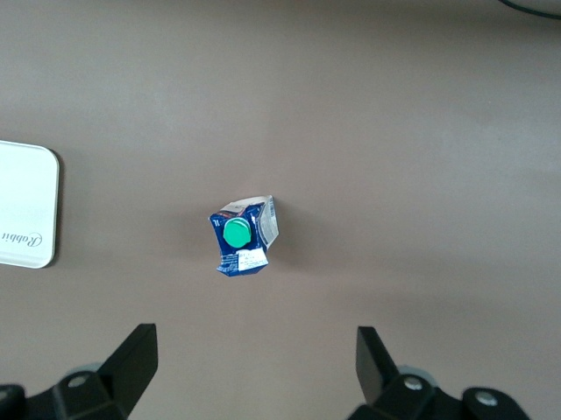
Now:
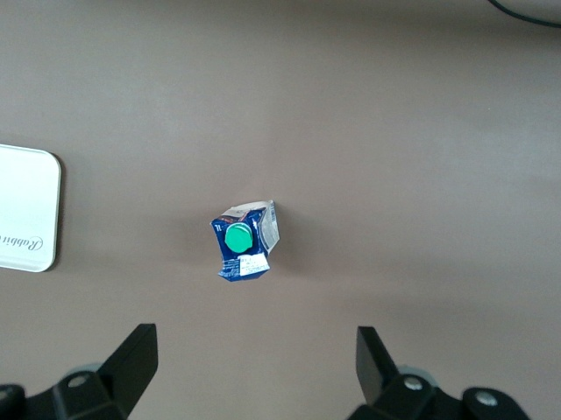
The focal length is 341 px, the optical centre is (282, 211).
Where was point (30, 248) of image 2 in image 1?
[29, 244]
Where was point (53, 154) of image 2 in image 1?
[50, 150]
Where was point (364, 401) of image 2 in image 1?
on the gripper
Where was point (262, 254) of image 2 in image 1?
[261, 249]
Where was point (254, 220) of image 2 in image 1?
[253, 215]
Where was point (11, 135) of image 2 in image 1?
[9, 131]
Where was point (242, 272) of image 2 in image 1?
[240, 267]
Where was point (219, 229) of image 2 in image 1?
[217, 224]
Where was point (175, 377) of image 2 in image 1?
[175, 372]
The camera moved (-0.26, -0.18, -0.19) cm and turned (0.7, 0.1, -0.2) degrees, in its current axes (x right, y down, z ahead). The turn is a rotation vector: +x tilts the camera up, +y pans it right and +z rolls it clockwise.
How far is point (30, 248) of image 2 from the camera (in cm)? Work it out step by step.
Match in image 1: (29, 244)
Lens distortion: small
Without the rotation = (29, 244) rotated by (-0.7, -0.1, 0.2) degrees = (28, 247)
Parallax in x = 28 − 30 = -2 px, too small to triangulate
Estimated depth ≈ 60.7 cm
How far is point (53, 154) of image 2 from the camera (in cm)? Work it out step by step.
Match in image 1: (50, 150)
Lens distortion: small
Without the rotation = (50, 150) rotated by (-0.7, -0.1, 0.2) degrees = (50, 153)
Parallax in x = 50 − 53 = -3 px, too small to triangulate
Estimated depth ≈ 59.0 cm
